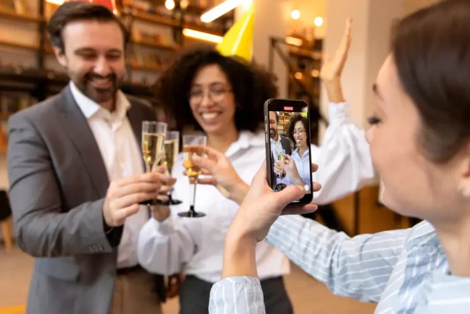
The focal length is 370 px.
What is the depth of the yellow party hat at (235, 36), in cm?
166.9
